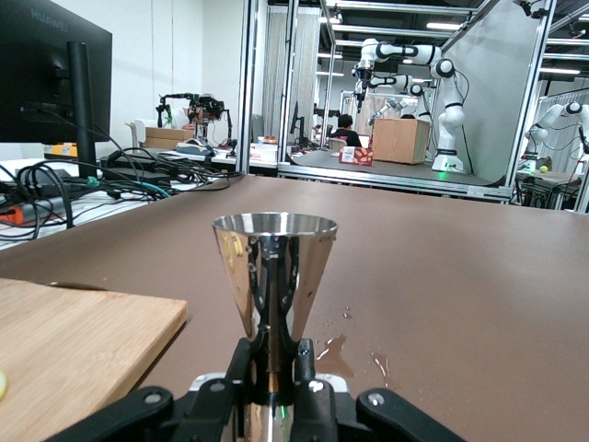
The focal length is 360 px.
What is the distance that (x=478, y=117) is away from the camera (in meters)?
2.386

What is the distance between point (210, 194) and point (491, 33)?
2371 millimetres

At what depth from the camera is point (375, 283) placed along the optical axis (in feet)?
1.504

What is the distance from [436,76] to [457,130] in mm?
385

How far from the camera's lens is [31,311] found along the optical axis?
11.46 inches

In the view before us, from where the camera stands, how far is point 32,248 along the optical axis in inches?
18.54

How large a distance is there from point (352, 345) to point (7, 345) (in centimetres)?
26.1

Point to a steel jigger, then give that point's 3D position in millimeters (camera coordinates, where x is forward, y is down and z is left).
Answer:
(274, 267), at (114, 14, 7)

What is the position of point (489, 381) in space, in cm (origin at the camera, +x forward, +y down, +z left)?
(28.3, 12.5, -15.3)

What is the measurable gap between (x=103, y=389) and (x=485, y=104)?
2.620 metres

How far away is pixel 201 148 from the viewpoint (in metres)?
2.145

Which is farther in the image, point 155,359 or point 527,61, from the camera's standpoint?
point 527,61

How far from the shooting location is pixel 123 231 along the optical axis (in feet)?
1.879

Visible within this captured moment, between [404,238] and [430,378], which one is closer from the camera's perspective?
[430,378]

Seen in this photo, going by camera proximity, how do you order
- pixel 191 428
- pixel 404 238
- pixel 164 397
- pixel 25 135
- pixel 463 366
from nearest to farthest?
pixel 191 428 → pixel 164 397 → pixel 463 366 → pixel 404 238 → pixel 25 135

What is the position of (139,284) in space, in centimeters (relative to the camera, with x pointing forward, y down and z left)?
(39.4, 6.7, 17.6)

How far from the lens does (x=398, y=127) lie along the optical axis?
277.6 cm

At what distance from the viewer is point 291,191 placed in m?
1.090
